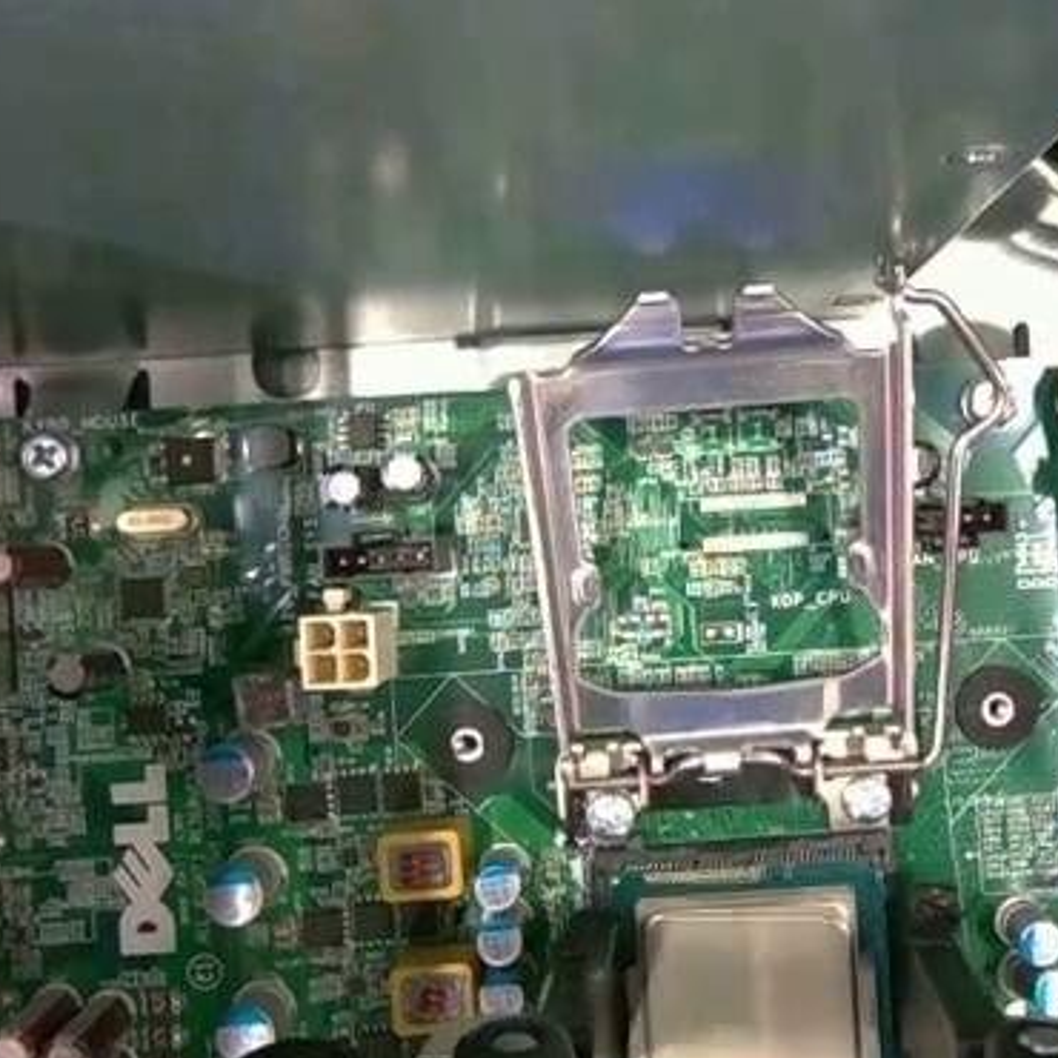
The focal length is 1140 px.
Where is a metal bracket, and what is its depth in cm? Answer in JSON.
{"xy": [779, 358], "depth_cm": 13.9}
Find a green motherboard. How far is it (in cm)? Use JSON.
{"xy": [213, 524], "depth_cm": 15.8}
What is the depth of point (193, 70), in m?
0.067
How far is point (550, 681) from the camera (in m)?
0.154
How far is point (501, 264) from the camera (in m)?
0.120
